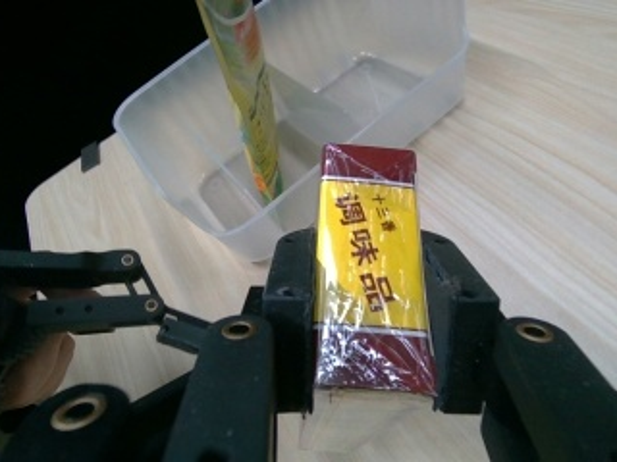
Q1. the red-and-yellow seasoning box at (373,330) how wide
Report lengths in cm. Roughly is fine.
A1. 2 cm

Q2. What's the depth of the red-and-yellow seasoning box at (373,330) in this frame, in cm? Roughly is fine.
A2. 8 cm

